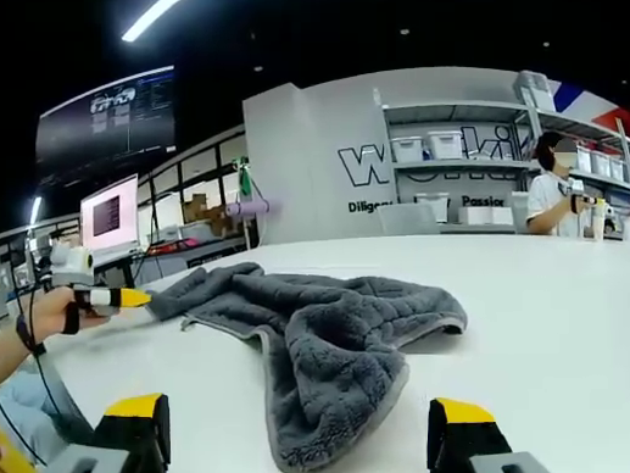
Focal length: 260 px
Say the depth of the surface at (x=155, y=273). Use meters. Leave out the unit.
2.36
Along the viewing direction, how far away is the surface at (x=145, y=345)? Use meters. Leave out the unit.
0.28
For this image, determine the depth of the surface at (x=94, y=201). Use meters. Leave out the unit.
0.69
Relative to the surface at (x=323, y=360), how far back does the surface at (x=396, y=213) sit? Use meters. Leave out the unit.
1.46
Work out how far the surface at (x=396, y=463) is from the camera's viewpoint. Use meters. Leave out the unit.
0.10
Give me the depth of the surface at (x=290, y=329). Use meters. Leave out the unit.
0.21
